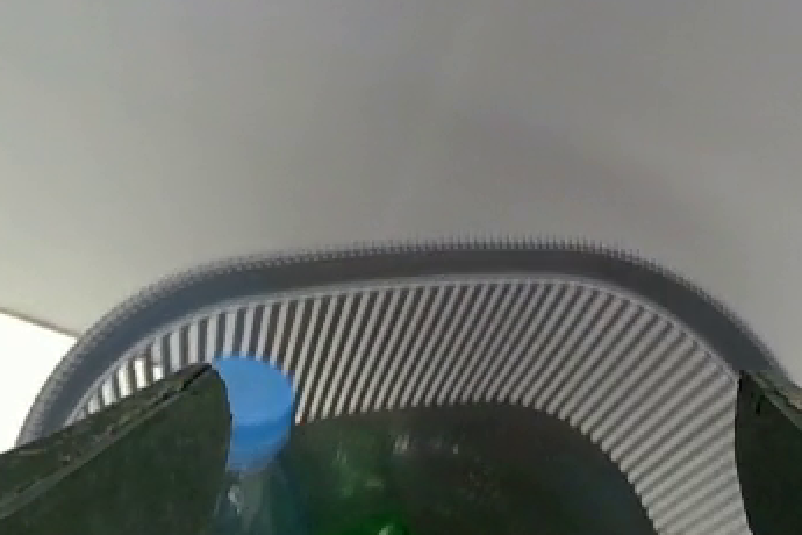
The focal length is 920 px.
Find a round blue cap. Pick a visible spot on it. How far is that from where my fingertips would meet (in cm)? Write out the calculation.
Where the fingertips would meet: pixel (477, 388), depth ≈ 14.9 cm
Round blue cap: pixel (261, 394), depth ≈ 26.9 cm
Ahead = object depth - fingertip depth = 26.9 - 14.9 = 12.0 cm
Right of the fingertips ≈ -6.8 cm
Down from the fingertips ≈ 1.5 cm
Total distance = √(ahead² + right² + down²) = √(12.0² + (-6.8)² + 1.5²) = 13.9 cm
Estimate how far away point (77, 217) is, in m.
0.460
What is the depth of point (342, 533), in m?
0.450
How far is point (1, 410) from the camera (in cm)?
50.2
